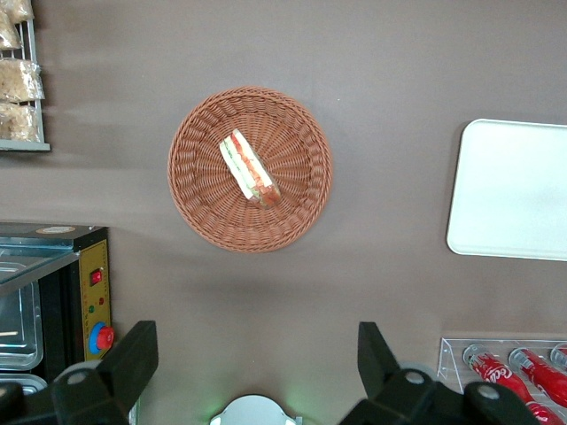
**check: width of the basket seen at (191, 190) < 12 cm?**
no

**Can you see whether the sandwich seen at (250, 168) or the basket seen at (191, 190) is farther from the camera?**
It would be the basket.

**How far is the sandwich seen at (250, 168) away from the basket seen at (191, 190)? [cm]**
Close to 15.0 cm.

